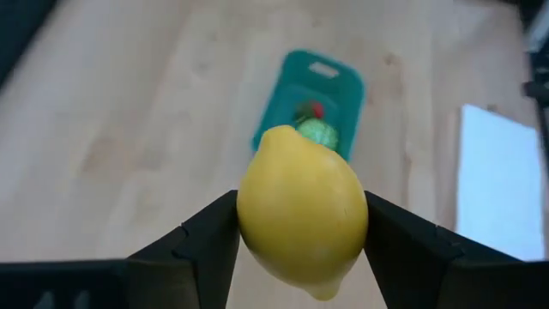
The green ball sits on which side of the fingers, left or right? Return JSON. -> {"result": "right"}
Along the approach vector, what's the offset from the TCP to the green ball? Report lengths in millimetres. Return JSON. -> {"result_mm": 207}
